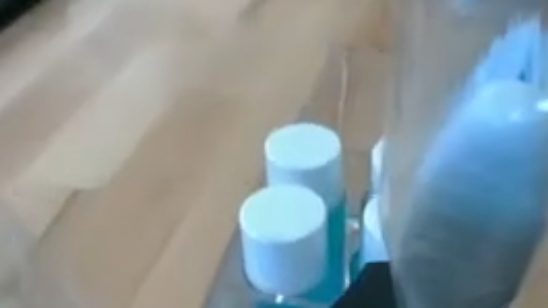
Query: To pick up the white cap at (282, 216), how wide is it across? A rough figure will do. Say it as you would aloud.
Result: twenty-one millimetres
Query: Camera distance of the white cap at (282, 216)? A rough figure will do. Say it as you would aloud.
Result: one hundred seventy millimetres
